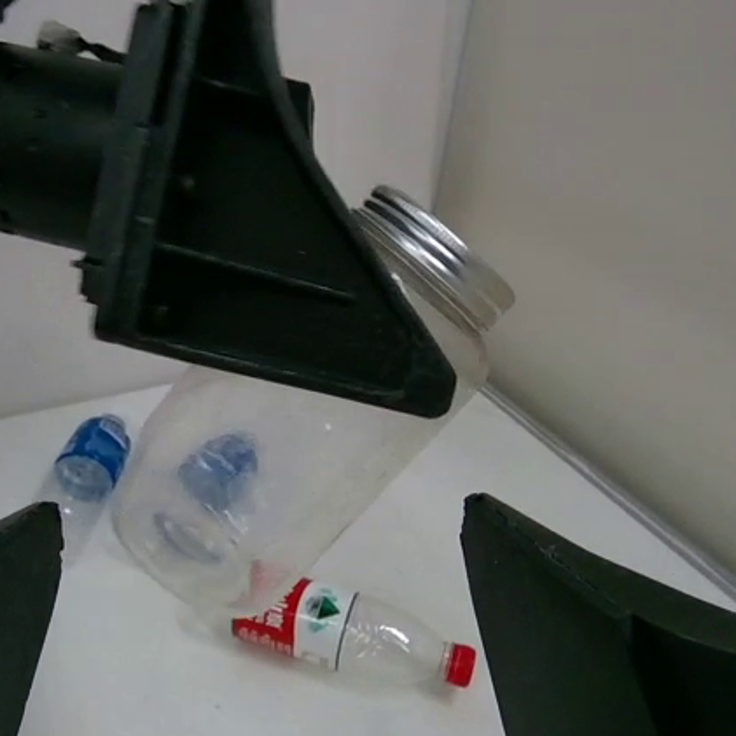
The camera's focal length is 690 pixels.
Is 20 inches more than the distance from the fingertips to the bottle at (336, 628)? Yes
how far left or right do the fingers have to go to be in line with the red cap at (460, 654) Right 5.5 inches
how far do I still have to push forward to be even with the red cap at (460, 654) About 4.8 inches
